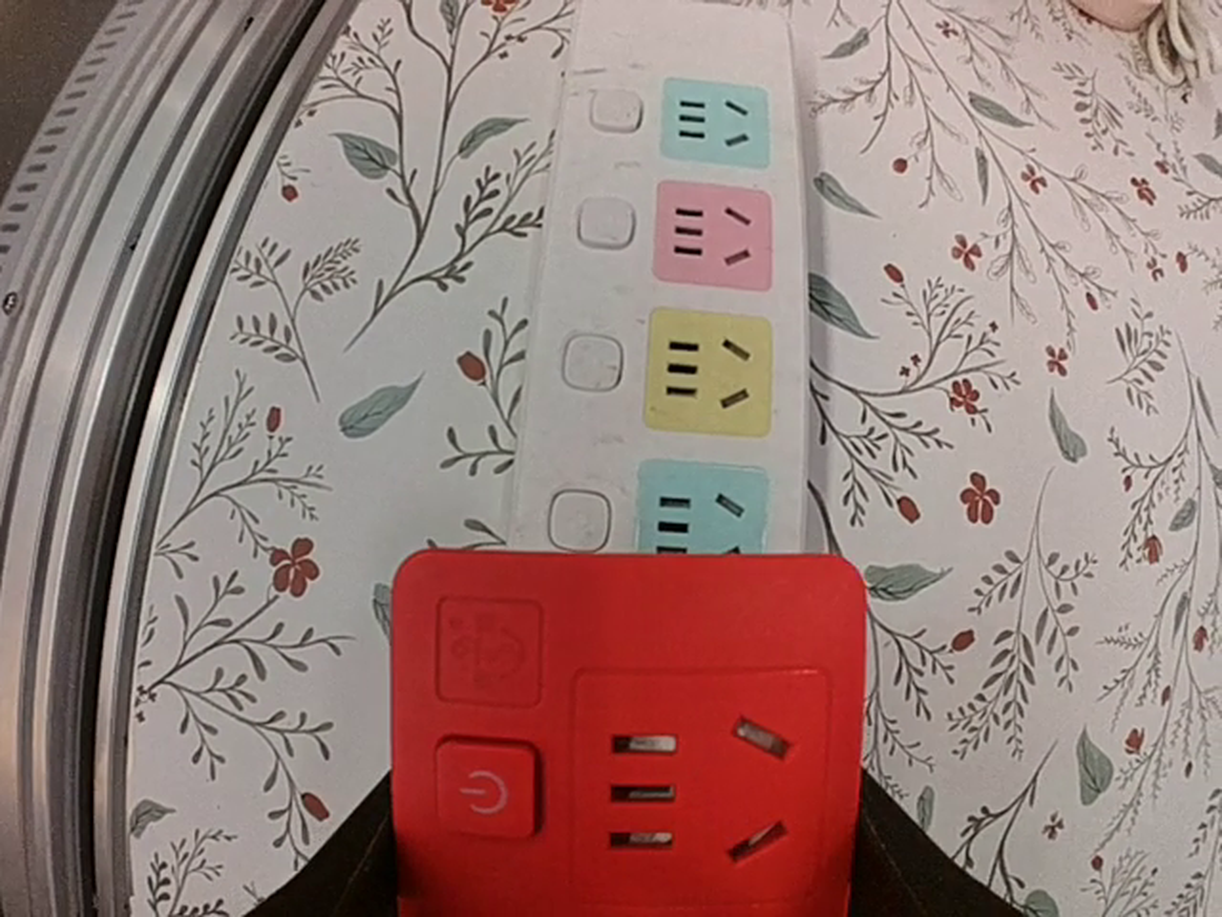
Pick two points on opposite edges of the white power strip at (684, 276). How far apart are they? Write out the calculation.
True size ≈ 7.6 cm
Edge pixels: (538, 274), (807, 279)
Size in the image = √((807 - 538)² + (279 - 274)²) = 269 px
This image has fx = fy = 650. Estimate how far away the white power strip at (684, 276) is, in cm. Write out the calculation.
Depth = focal length · true size / size in the image = 650 · 7.6 / 269 = 18.4 cm
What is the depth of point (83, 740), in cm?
17.6
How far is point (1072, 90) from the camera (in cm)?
23.3
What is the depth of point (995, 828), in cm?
17.9
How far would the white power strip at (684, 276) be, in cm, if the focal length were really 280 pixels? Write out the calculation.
Depth = focal length · true size / size in the image = 280 · 7.6 / 269 = 7.9 cm
